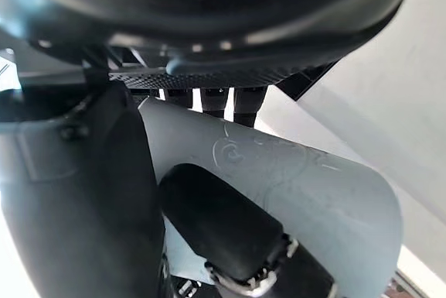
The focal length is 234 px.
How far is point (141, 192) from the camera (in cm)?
6.4
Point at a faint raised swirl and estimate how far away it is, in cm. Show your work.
Pixel: (231, 151)
Opposite edges: (223, 137), (230, 164)
Size in the image = √((230 − 223)² + (164 − 137)²) = 28 px
Physical size ≈ 1.1 cm
Depth = focal length × physical size / size in the image = 234 × 1.1 / 28 = 9.2 cm
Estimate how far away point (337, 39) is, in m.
0.050
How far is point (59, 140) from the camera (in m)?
0.046
